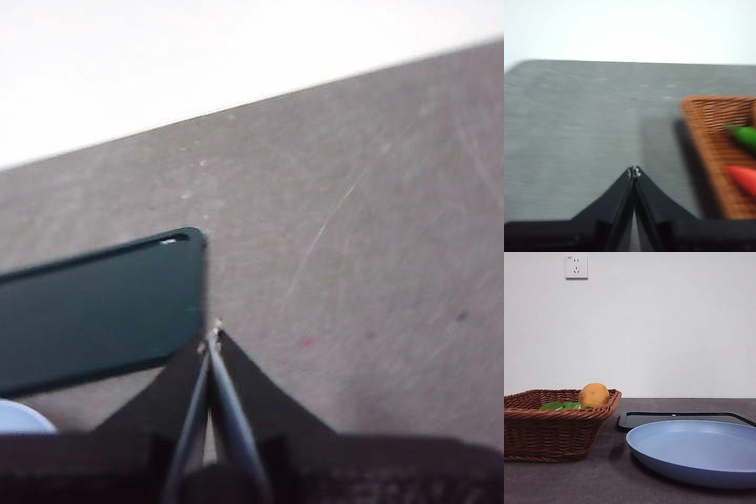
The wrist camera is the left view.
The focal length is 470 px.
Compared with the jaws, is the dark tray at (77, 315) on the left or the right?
left
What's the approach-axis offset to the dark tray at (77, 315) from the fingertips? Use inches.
8.9
